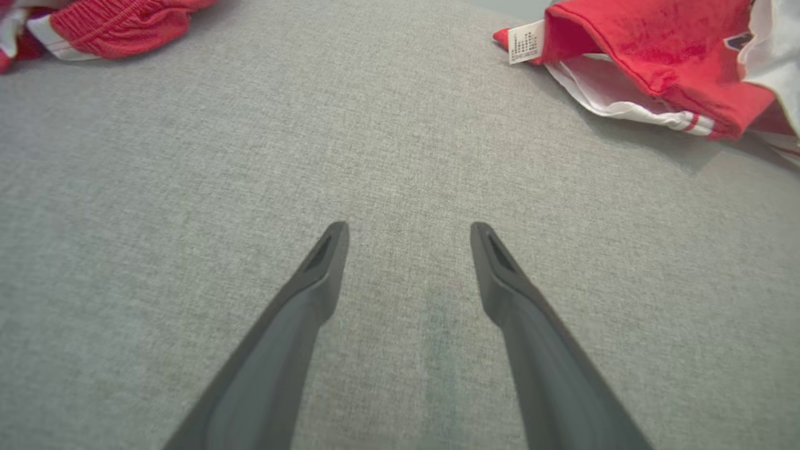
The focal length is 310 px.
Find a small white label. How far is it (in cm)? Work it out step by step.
Position in the image: (526, 36)
Opposite edges: (508, 46), (543, 38)
Size in pixels = sqrt((543 - 508)**2 + (46 - 38)**2) = 36 px
Actual size ~ 2.5 cm
Depth = focal length * actual size / size in pixels = 310 * 2.5 / 36 = 21.5 cm
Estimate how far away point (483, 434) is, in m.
0.109
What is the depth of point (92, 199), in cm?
12.3
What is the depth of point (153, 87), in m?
0.160
